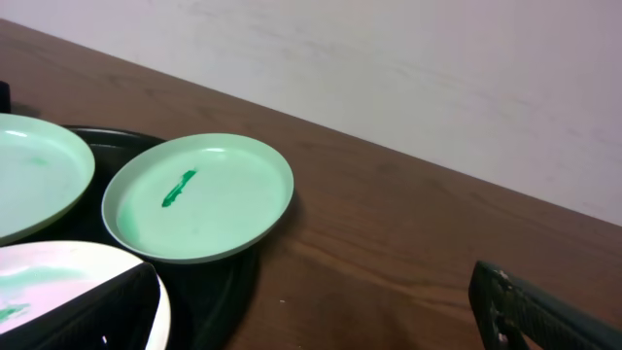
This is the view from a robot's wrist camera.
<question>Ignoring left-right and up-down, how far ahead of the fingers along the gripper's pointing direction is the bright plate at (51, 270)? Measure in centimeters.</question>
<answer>Looks like 11.2 cm.</answer>
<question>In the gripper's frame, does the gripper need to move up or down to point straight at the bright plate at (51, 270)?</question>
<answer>It's down.</answer>
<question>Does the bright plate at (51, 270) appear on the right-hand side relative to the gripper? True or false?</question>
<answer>false</answer>
